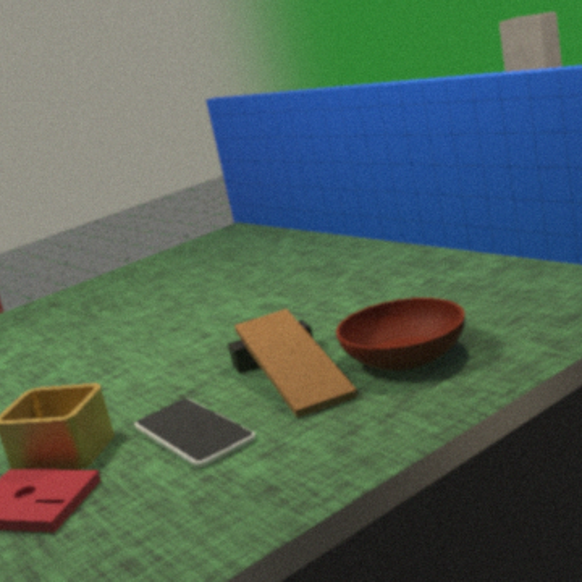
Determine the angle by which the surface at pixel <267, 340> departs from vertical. 79°
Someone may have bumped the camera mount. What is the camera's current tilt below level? 18°
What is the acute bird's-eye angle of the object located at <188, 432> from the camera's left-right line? 54°
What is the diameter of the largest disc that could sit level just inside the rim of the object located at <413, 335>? 6 inches
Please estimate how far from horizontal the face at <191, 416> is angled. 0°
